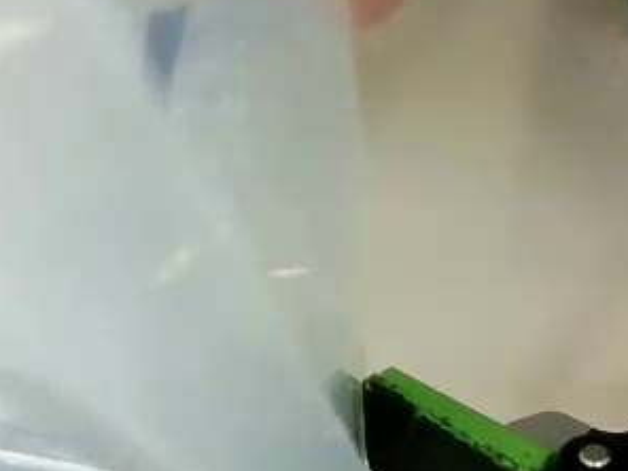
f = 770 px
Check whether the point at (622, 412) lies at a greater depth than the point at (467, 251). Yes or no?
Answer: yes
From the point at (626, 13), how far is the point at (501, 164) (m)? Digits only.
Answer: 0.097
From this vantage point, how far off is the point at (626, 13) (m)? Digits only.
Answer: 0.310
